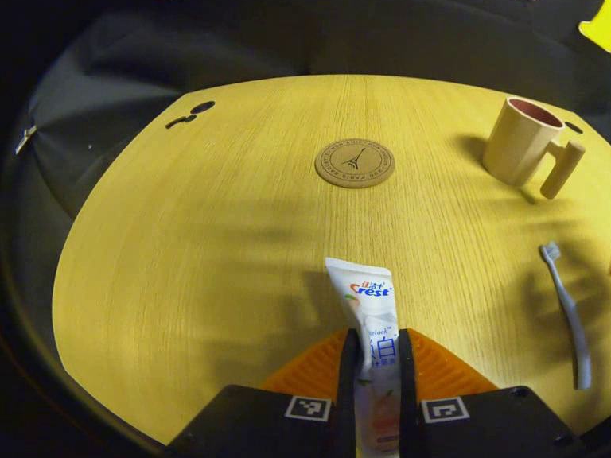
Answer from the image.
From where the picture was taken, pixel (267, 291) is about 8.3 in away.
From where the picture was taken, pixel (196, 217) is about 10.7 in away.
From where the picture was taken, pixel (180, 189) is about 12.0 in away.
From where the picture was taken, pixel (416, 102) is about 14.8 in away.
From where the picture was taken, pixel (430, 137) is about 12.2 in away.
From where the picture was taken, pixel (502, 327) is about 5.8 in away.
